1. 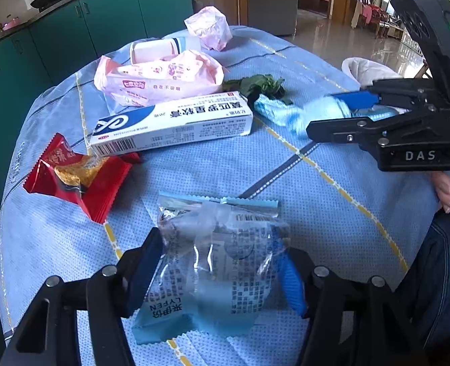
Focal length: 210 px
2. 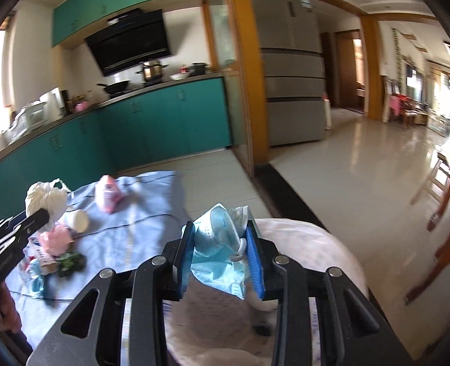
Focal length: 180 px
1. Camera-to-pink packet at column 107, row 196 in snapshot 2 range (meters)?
0.345
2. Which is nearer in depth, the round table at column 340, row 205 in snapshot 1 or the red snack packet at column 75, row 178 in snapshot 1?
red snack packet
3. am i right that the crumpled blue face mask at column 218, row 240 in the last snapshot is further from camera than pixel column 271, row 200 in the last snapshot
Nope
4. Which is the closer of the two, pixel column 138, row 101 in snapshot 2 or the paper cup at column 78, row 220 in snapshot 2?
paper cup at column 78, row 220 in snapshot 2
